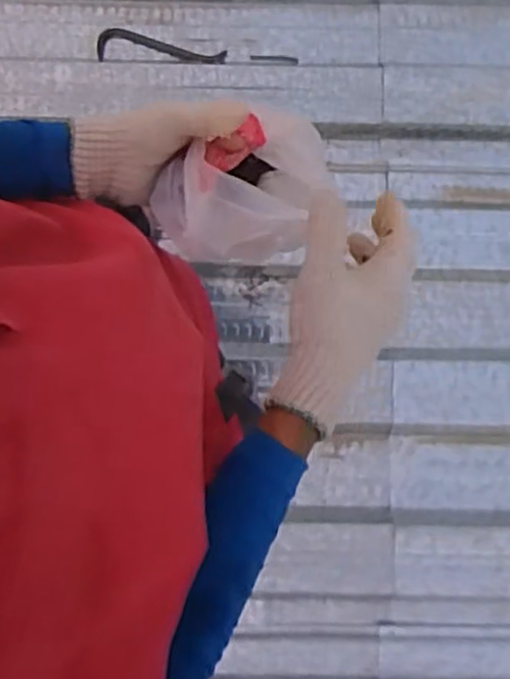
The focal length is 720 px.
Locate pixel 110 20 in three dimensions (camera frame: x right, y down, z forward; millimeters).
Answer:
(-337, -739, 1591)

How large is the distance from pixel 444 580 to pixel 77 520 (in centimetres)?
131.8

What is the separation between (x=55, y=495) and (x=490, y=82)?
1.468 metres

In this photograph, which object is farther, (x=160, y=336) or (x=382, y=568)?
(x=382, y=568)

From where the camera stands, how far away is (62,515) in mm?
320

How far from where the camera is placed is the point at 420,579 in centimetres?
149.7

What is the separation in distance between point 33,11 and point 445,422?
130.4 cm

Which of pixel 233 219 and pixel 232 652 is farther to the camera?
pixel 232 652

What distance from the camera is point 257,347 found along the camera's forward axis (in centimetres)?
156.3

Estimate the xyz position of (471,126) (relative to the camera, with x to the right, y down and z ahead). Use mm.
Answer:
(490, -481, 1548)

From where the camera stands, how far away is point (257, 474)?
509 millimetres

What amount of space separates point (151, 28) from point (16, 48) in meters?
0.328

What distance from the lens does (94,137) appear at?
22.17 inches

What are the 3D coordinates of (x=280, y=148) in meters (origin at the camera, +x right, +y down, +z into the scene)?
(0.022, -0.163, 0.593)

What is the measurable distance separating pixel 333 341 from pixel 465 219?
3.629ft

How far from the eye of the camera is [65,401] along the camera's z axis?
34.9 centimetres

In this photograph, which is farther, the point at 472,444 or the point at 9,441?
the point at 472,444

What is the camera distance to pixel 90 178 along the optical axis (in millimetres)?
580

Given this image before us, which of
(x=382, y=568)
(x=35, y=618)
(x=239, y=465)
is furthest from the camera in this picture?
(x=382, y=568)

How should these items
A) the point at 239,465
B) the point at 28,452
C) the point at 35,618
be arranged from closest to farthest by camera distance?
the point at 35,618, the point at 28,452, the point at 239,465

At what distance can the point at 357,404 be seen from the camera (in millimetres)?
1514

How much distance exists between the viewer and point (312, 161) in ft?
1.939

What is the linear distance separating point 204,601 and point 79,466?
0.186 meters
